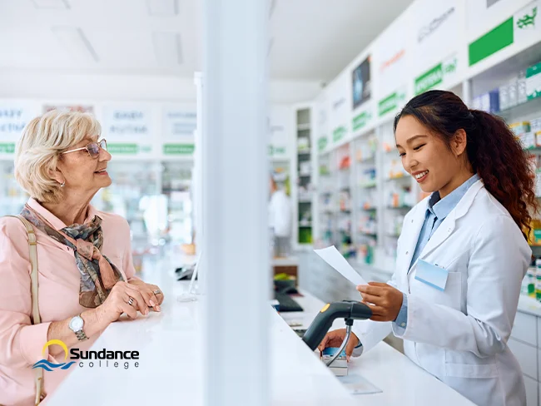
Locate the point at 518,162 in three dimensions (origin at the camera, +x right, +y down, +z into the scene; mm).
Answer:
(839, -136, 1565)

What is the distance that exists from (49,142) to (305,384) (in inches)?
29.6

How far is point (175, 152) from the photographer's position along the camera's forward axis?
21.6 ft

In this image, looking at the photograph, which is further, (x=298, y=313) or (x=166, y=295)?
(x=298, y=313)

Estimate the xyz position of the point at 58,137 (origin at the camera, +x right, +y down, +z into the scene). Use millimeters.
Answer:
(-470, -145, 1027)

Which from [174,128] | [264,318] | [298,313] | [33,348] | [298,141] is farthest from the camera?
[298,141]

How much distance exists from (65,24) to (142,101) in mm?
3185

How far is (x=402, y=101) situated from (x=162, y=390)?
160 inches

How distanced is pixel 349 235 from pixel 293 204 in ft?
4.61

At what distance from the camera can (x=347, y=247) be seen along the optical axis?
634 centimetres

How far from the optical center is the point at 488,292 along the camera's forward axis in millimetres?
1342

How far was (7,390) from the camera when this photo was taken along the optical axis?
1.03 metres

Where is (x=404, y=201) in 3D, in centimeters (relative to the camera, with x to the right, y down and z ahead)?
(137, -1, 476)

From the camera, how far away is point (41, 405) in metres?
0.99

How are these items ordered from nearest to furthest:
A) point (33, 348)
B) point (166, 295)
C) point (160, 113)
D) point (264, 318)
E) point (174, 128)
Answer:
point (264, 318)
point (33, 348)
point (166, 295)
point (160, 113)
point (174, 128)

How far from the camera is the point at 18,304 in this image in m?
1.03

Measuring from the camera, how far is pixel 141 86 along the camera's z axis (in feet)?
18.7

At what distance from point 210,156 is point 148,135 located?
3271 millimetres

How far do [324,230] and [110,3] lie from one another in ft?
15.3

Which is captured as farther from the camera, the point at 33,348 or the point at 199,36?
the point at 33,348

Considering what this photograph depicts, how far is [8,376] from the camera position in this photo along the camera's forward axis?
3.38 feet

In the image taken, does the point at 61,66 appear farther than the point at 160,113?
No

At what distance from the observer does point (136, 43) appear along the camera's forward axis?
5.03 meters
